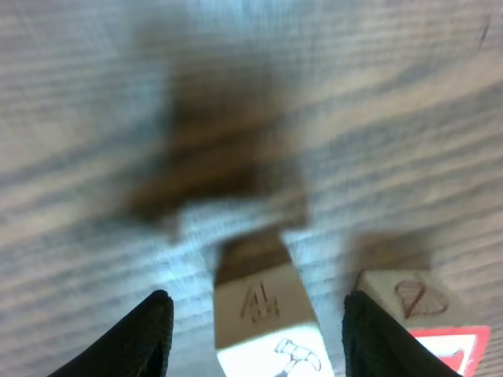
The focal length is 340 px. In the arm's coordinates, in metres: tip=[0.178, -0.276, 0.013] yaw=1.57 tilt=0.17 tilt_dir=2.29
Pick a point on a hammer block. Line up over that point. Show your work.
Hammer block: at (269, 345)
Where the gripper would land: (241, 261)
Offset right in the image ≈ 0.004 m
Offset up in the image ≈ -0.009 m
Image right, in the arm's axes = (cos(yaw), sin(yaw)) = (cos(1.57), sin(1.57)) = (0.001, 1.000)
Image up, in the arm's axes = (-sin(yaw), cos(yaw)) = (-1.000, 0.001)
Move = offset right * image right + offset up * image up = 0.004 * (0.001, 1.000) + (-0.009) * (-1.000, 0.001) = (0.009, 0.004) m
Target = tip + move = (0.178, -0.276) + (0.009, 0.004) = (0.187, -0.272) m
Distance to move = sqrt(0.009^2 + 0.004^2) = 0.010 m
Lined up before moving (within 0.02 m)? 0.010 < 0.02, so yes
